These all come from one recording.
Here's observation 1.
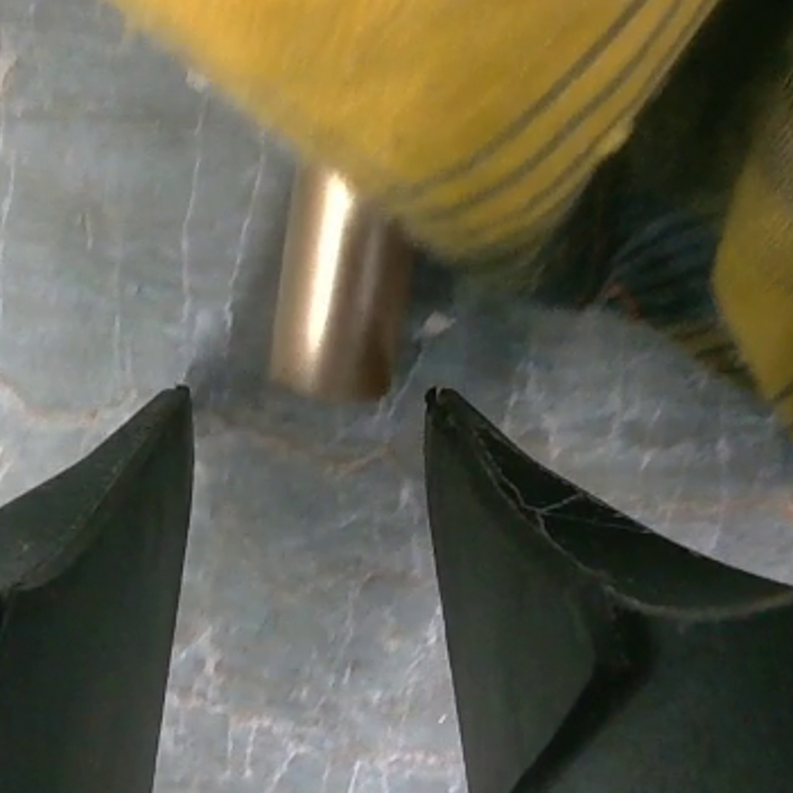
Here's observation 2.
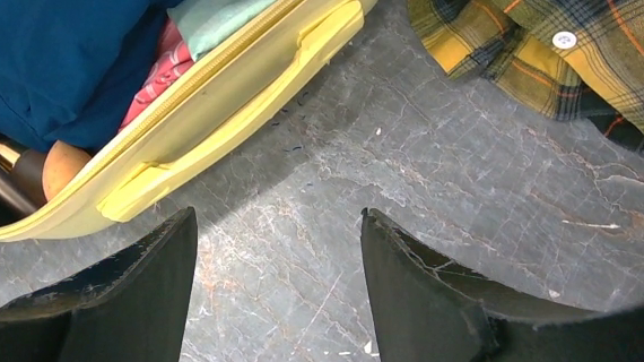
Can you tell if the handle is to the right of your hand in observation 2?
Yes
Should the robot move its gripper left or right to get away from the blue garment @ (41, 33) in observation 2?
Right
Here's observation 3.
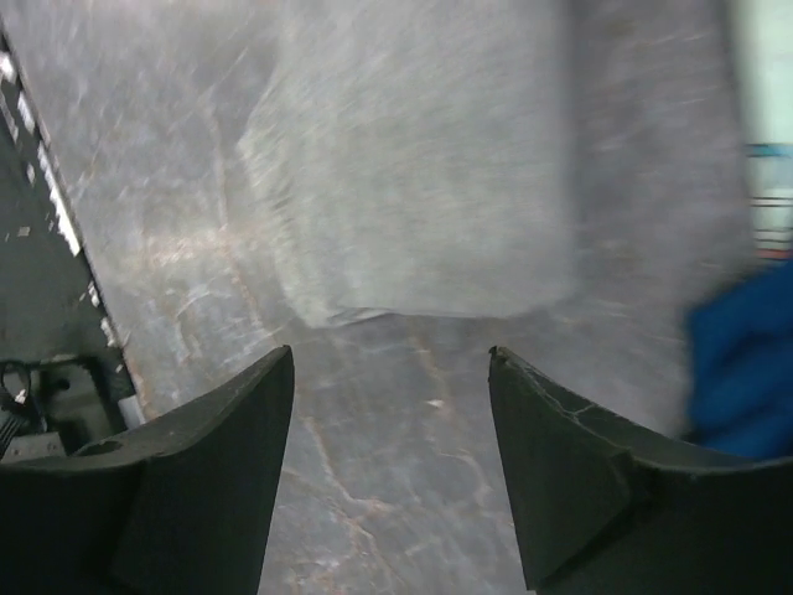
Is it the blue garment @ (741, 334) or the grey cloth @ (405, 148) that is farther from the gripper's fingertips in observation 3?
The blue garment
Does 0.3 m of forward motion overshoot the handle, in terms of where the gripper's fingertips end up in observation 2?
Yes
